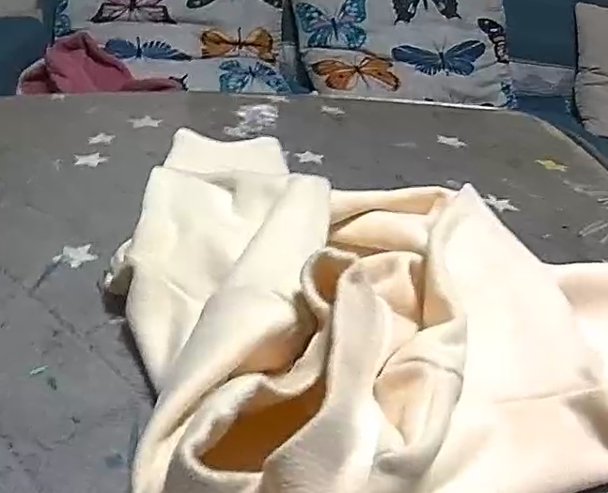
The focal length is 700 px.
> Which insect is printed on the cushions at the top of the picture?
Butterfly
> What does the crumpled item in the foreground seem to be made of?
It seems to be made of soft fabric.
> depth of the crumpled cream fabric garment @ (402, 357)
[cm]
22.8 centimetres.
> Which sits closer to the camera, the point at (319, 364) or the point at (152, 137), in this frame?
The point at (319, 364).
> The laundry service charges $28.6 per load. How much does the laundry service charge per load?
The laundry service charges $28.6 per load.
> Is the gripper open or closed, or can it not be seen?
Gripper not visible
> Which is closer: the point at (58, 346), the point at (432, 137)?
The point at (58, 346).
